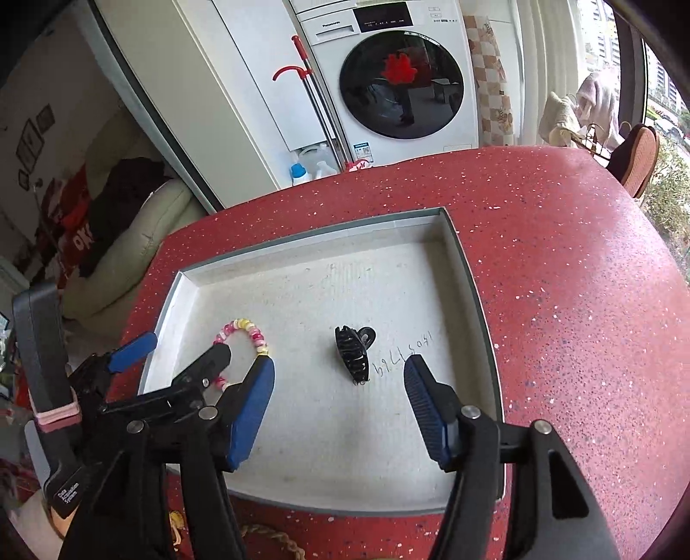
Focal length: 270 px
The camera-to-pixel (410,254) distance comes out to 222 mm.
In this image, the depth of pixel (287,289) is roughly 244 mm.
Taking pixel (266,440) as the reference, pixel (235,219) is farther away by 192 mm.
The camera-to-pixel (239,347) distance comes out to 222 mm.
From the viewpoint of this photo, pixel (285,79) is 783 mm away.
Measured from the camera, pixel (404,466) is 135 mm away.
